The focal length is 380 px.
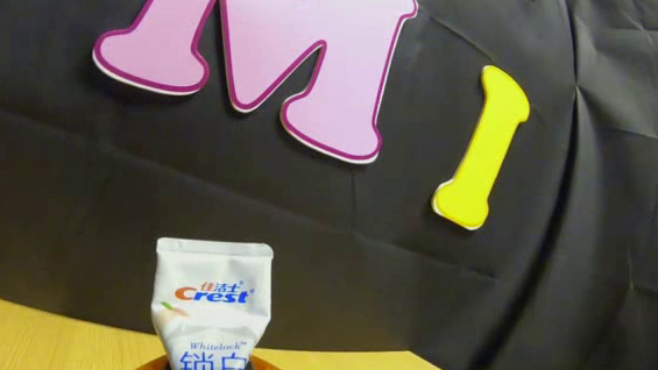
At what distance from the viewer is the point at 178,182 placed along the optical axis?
36.6 cm

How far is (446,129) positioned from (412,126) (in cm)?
7.5

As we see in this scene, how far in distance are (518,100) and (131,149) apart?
2.161 ft

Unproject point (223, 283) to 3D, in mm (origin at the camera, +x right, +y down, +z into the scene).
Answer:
(-38, 42, 132)

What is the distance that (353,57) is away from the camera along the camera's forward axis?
1.436 ft

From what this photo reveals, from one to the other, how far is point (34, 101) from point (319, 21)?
1.076ft

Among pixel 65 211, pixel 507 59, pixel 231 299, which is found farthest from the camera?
pixel 507 59

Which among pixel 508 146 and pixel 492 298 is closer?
pixel 508 146

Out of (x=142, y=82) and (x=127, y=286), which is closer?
(x=142, y=82)

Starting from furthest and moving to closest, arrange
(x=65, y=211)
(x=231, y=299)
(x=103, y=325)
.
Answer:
(x=103, y=325) > (x=65, y=211) > (x=231, y=299)

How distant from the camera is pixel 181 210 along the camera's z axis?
37.7 centimetres

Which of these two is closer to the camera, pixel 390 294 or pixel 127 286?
pixel 127 286

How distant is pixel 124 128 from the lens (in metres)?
0.321

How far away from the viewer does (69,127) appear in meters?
0.292

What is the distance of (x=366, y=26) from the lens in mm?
441

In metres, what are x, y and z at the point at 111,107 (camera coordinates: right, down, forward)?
(-0.204, -0.089, 0.309)

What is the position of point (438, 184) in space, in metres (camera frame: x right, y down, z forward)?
(0.172, -0.002, 0.566)

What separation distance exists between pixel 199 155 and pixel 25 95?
0.640ft

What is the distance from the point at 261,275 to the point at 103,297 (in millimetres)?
349

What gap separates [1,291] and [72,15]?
14.74 inches

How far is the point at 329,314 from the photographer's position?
0.531 metres

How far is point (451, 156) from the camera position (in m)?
0.568

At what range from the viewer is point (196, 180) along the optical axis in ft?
1.233
